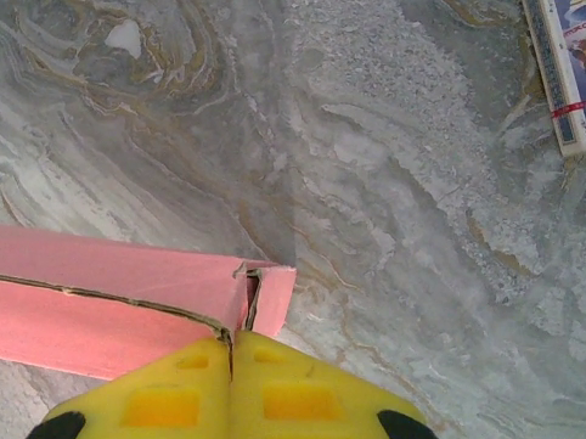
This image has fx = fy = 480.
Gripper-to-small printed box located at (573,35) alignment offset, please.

right: 14.0 centimetres and up: 4.4 centimetres

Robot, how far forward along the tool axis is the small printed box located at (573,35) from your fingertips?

12.7 centimetres

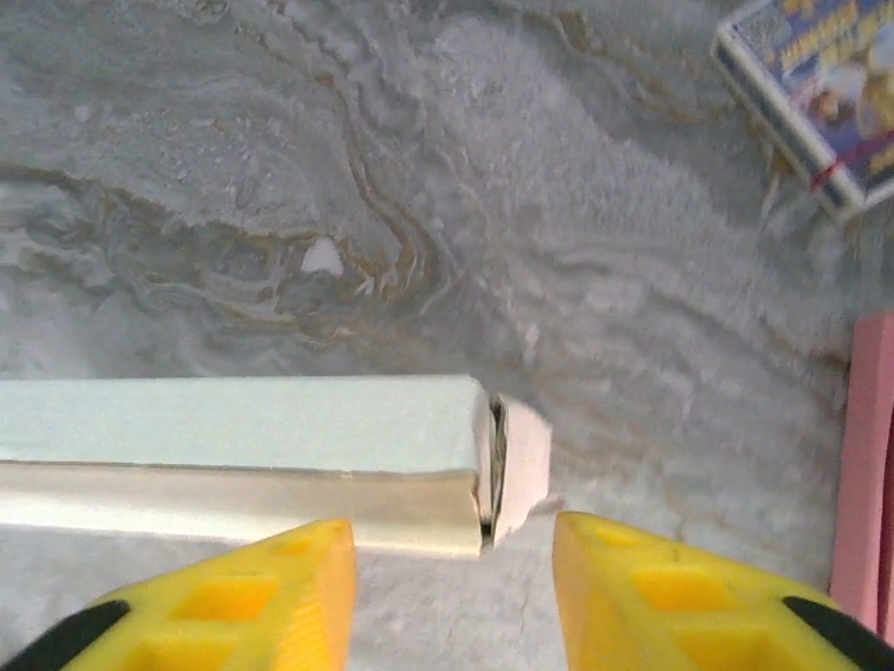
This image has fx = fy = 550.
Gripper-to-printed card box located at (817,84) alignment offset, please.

right: 13.3 centimetres and up: 7.1 centimetres

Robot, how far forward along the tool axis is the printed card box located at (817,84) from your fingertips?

14.6 centimetres

